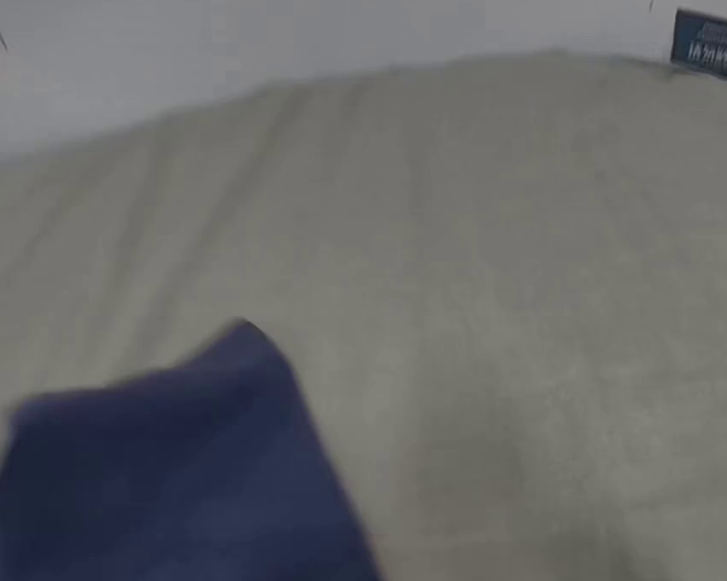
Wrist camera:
Question: In terms of distance to the camera, which is greater: the spot at (401,547) or the spot at (671,362)?
Answer: spot at (671,362)

Question: the spot at (38,559) or the spot at (98,223) nearer to camera
Answer: spot at (38,559)

Question: Tell me the distance between the spot at (651,512) and the spot at (98,223). I need it in centimeters. Roughly is fine.
Answer: 47

Question: The spot at (72,353) farther than the spot at (176,537) by (centimeters)? Roughly is fine.
Answer: 10

